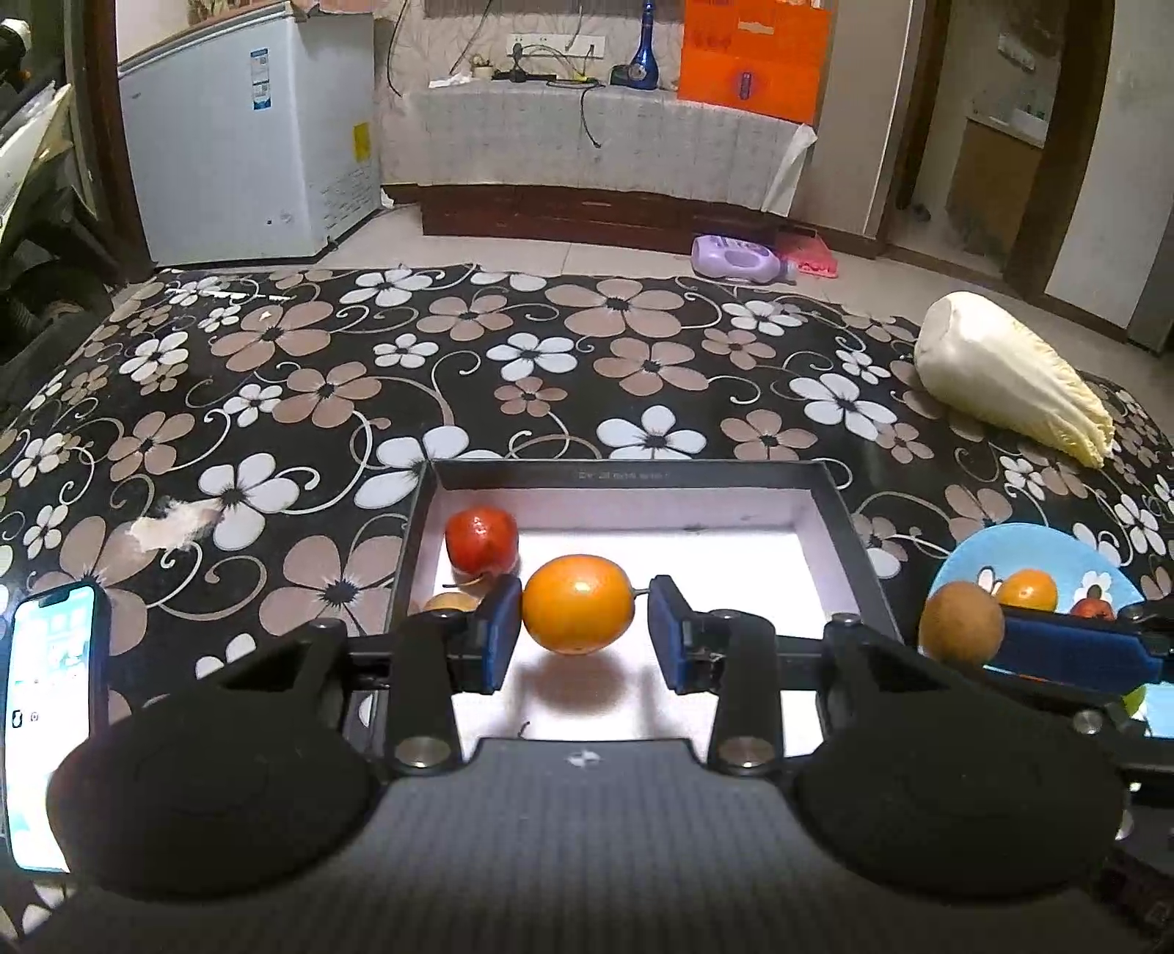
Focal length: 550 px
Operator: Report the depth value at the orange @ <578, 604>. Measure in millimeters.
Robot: 148 mm
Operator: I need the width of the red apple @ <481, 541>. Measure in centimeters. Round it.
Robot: 3 cm
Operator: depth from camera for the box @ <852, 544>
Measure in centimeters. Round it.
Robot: 20 cm
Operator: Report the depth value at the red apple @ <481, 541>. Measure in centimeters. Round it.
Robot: 21 cm
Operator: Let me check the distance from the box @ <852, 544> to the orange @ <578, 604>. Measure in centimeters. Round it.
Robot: 12 cm
